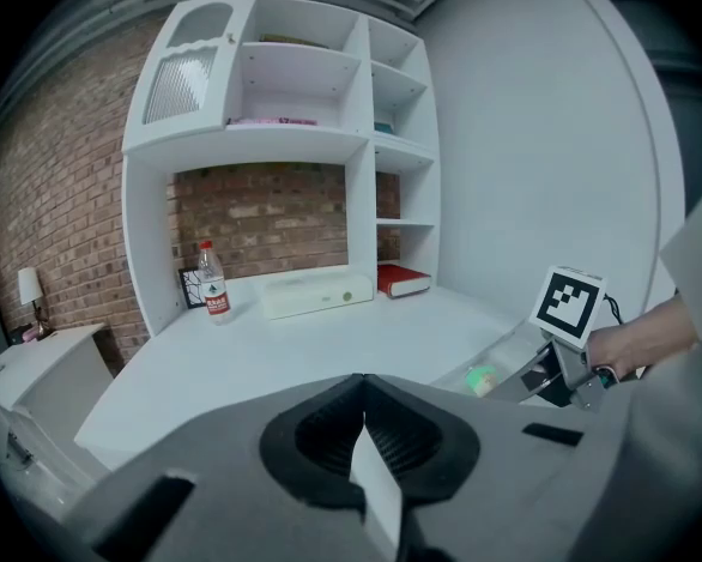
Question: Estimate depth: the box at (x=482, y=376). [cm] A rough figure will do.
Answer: 20 centimetres

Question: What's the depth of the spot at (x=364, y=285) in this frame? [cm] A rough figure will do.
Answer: 56 centimetres

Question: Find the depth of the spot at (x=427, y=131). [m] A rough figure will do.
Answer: 0.56 metres

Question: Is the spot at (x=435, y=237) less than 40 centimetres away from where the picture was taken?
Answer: No

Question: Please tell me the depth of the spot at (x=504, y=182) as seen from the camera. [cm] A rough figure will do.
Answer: 60 centimetres

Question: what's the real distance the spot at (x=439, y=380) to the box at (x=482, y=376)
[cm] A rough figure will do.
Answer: 7 centimetres

